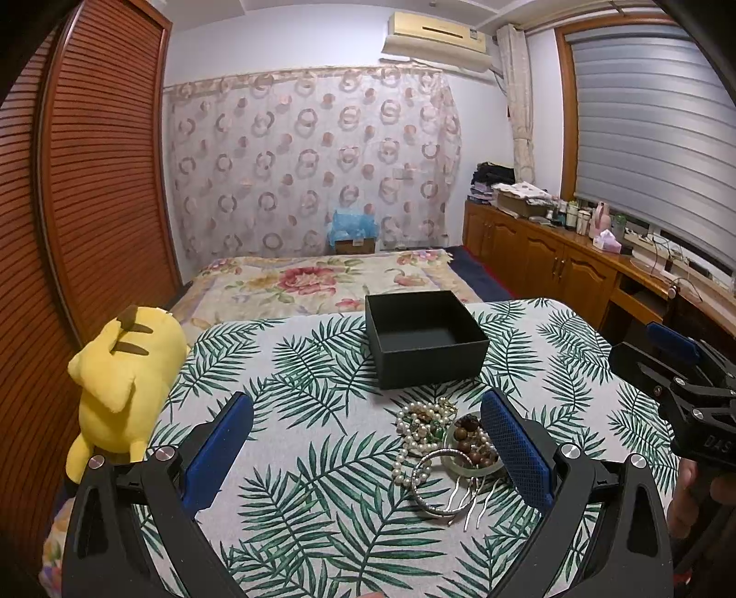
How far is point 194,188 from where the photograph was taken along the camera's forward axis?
171.0 centimetres

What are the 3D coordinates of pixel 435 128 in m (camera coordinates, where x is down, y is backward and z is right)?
(-1.451, -1.835, 0.534)

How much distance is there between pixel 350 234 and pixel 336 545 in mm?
2008

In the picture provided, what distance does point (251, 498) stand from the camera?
19.2 centimetres

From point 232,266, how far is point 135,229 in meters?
0.585

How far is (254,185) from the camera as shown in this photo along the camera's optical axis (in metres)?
1.830

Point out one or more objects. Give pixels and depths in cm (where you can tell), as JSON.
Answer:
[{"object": "yellow plush toy", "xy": [122, 375]}, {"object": "open black box", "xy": [426, 338], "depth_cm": 39.7}, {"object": "silver bangle", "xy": [430, 488]}, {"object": "metal hair comb", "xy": [470, 513], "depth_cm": 18.1}]

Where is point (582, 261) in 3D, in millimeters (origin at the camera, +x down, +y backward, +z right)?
(-266, -1134, 1111)

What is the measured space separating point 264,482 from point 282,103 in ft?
7.281

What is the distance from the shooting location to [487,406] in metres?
0.104

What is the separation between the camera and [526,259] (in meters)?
1.581

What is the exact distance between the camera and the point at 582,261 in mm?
1139

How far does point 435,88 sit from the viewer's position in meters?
1.663

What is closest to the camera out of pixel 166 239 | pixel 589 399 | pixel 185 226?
pixel 589 399

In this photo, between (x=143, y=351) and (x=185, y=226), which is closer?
(x=143, y=351)

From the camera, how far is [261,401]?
11.60 inches

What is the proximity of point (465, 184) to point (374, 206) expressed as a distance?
82.1 cm

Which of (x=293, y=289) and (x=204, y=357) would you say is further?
(x=293, y=289)
